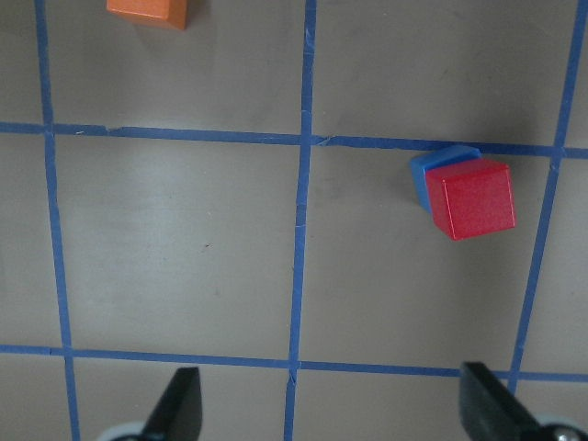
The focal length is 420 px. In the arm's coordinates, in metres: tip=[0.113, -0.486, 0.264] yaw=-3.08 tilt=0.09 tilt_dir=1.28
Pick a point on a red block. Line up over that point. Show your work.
Red block: pixel (470, 192)
Where the gripper would land: (316, 231)
Offset right in the picture ~ 0.113 m
Offset up in the picture ~ 0.049 m
Picture right, in the arm's axes = (cos(yaw), sin(yaw)) = (cos(-3.08), sin(-3.08)) = (-0.998, -0.062)
Picture up, in the arm's axes = (-sin(yaw), cos(yaw)) = (0.062, -0.998)
Move = offset right * picture right + offset up * picture up = 0.113 * (-0.998, -0.062) + 0.049 * (0.062, -0.998) = (-0.110, -0.056) m
Target = tip + move = (0.113, -0.486) + (-0.110, -0.056) = (0.003, -0.542) m
Distance to move = sqrt((-0.110)**2 + (-0.056)**2) = 0.123 m
Lined up to begin with (within 0.02 m)? 0.123 >= 0.02, so no
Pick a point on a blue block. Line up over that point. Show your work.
Blue block: pixel (456, 153)
Where the gripper would land: (316, 231)
Offset right in the picture ~ 0.119 m
Offset up in the picture ~ 0.077 m
Picture right, in the arm's axes = (cos(yaw), sin(yaw)) = (cos(-3.08), sin(-3.08)) = (-0.998, -0.062)
Picture up, in the arm's axes = (-sin(yaw), cos(yaw)) = (0.062, -0.998)
Move = offset right * picture right + offset up * picture up = 0.119 * (-0.998, -0.062) + 0.077 * (0.062, -0.998) = (-0.114, -0.084) m
Target = tip + move = (0.113, -0.486) + (-0.114, -0.084) = (-0.001, -0.570) m
Distance to move = sqrt((-0.114)**2 + (-0.084)**2) = 0.142 m
Lined up to begin with (within 0.02 m)? 0.142 >= 0.02, so no
